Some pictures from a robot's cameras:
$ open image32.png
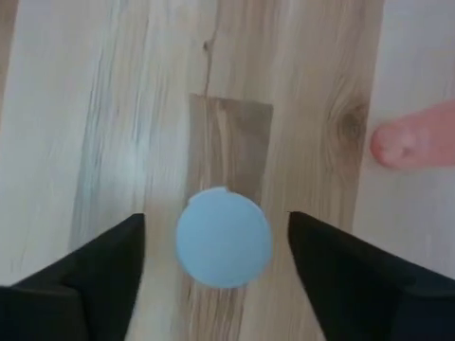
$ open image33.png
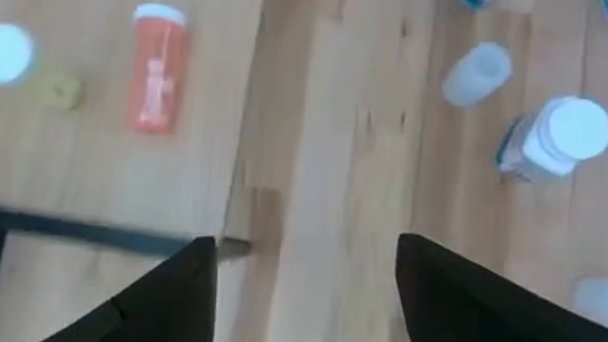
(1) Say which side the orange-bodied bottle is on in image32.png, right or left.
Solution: right
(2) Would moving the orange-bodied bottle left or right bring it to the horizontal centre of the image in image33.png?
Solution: right
